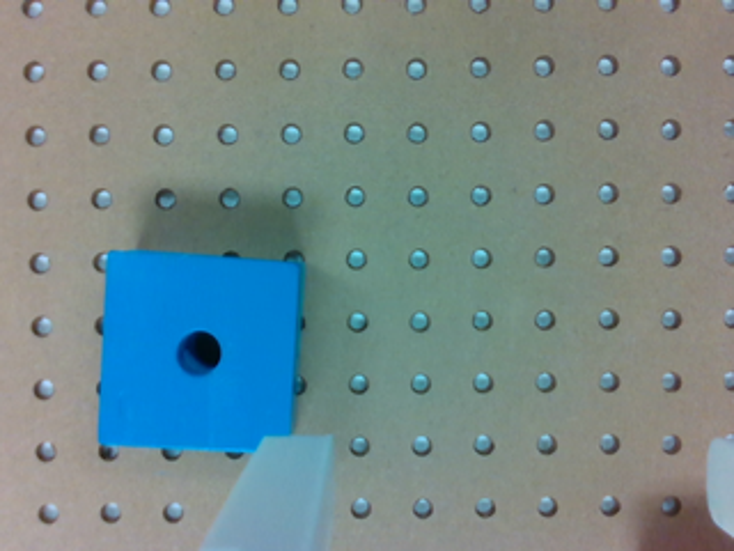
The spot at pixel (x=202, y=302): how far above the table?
Approximately 2.8 cm.
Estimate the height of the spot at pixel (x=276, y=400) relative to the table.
Approximately 2.9 cm.
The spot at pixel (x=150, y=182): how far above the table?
Approximately 0.0 cm.
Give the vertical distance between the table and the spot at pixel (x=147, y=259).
Approximately 2.8 cm.
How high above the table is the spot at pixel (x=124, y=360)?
Approximately 2.8 cm.
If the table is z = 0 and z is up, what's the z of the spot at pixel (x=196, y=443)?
Approximately 2.9 cm.
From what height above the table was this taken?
Approximately 28.6 cm.
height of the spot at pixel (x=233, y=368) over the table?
Approximately 2.9 cm.
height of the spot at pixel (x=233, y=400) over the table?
Approximately 2.9 cm.
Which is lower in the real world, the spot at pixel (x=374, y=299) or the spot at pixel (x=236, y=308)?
The spot at pixel (x=374, y=299).
